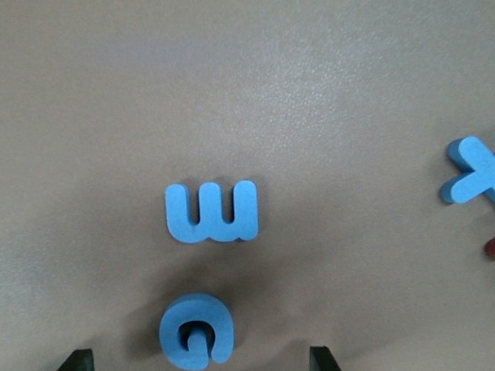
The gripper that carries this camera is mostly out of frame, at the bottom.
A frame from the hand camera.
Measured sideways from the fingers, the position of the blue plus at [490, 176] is 11.2 centimetres to the right.
